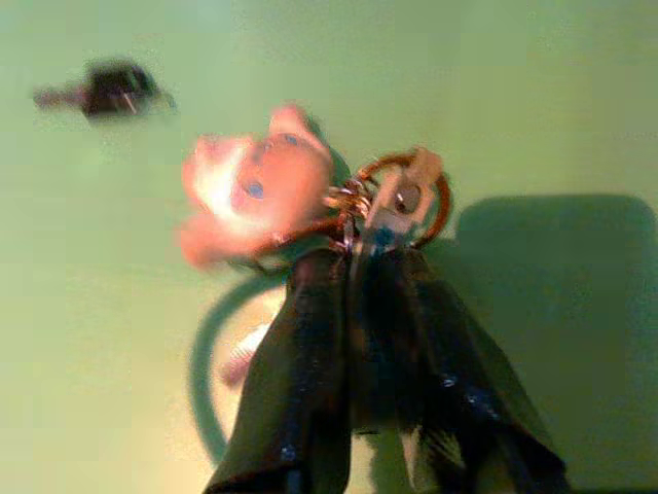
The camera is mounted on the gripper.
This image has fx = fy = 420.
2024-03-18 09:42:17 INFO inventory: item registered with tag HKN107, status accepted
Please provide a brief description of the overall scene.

Two dark gripper fingers extend over a pale green surface towards a pinkish object with blue spots and a brown ring beside it. A small, blurred dark object lies apart from them in the upper left. Shadows fall across the surface, and the image is somewhat blurred.

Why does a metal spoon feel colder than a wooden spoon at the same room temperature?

Metal conducts heat away from the hand more quickly than wood does.

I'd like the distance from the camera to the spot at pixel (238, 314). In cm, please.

11.0 cm or so.

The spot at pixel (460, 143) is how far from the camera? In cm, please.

The depth is 11.3 cm.

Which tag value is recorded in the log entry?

HKN107

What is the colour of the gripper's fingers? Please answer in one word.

Black

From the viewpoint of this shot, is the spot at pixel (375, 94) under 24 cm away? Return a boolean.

True

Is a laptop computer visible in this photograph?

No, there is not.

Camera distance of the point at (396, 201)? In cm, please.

10.0 cm or so.

